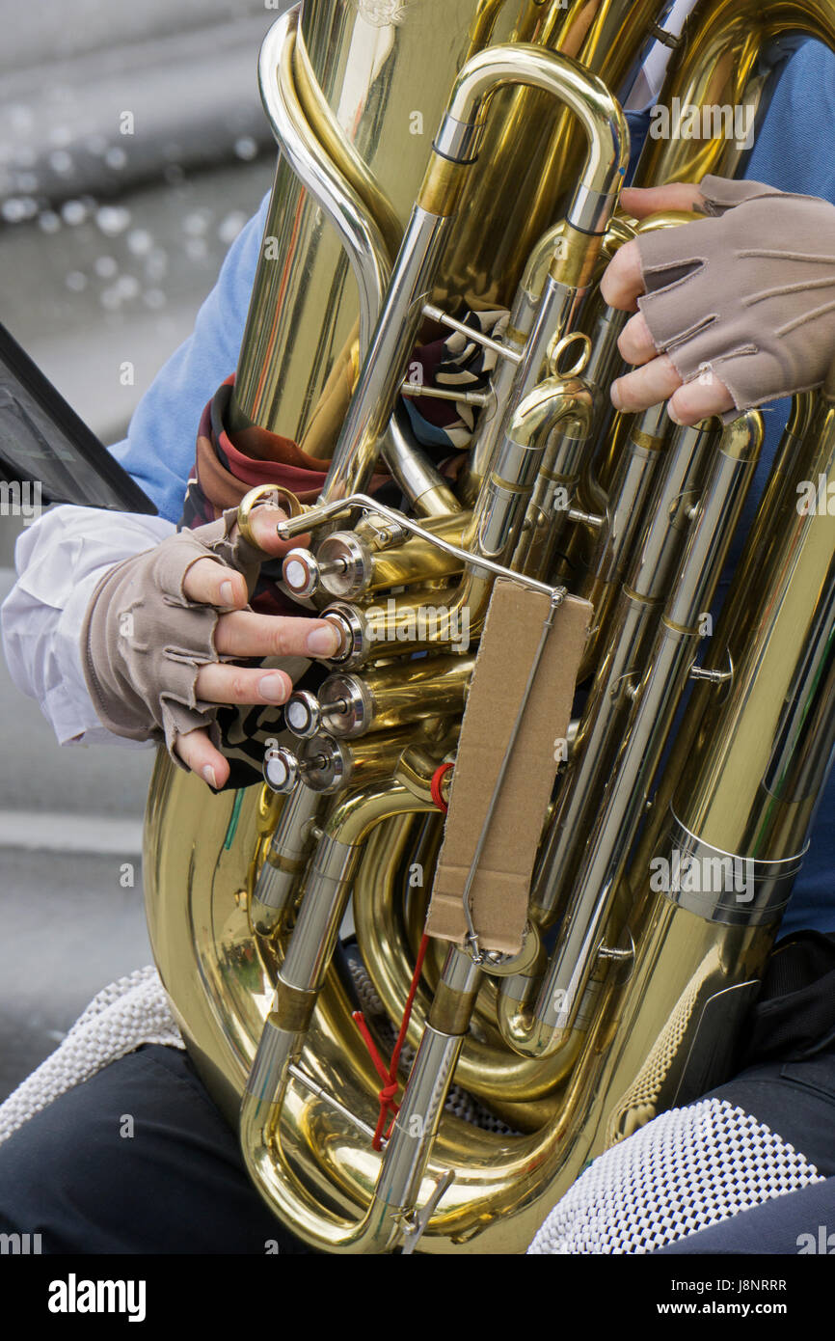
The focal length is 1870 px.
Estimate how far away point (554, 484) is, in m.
0.79
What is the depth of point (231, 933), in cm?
92.6
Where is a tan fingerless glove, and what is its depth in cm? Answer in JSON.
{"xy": [155, 637], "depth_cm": 82.0}
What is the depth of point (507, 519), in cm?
78.1
